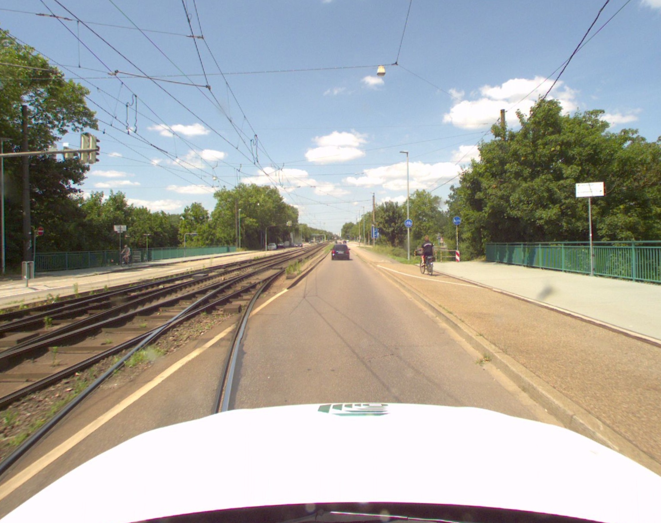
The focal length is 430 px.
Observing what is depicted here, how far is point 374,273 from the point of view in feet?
73.5

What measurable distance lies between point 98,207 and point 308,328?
131 ft

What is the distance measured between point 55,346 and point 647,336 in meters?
9.41

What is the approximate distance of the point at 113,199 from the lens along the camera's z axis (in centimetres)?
4164

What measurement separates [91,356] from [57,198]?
33.7 m

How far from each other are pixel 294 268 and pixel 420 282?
9.68m

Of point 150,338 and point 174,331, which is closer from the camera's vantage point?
point 150,338

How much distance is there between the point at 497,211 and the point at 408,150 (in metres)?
10.1

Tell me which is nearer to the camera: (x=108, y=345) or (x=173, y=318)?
(x=108, y=345)

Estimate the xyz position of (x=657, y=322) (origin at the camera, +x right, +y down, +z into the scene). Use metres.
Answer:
(5.87, 1.07, 7.53)

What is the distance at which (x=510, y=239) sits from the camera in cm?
2871

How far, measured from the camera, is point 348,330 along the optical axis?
7.39m

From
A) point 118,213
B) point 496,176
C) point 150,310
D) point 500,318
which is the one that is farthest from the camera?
point 118,213

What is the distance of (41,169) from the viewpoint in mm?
32933

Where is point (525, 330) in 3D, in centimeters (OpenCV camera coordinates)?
(311, 107, 676)

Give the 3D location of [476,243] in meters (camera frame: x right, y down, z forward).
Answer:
(12.17, -1.53, 35.14)

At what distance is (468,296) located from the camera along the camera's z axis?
1114 centimetres

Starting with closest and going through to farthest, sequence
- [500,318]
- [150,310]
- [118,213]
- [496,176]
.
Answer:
[500,318], [150,310], [496,176], [118,213]

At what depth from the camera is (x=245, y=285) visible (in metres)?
16.8

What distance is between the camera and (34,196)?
34.6 meters

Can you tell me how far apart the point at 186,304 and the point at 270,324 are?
14.7 ft

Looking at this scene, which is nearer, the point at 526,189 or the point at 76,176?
the point at 526,189

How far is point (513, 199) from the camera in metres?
20.7
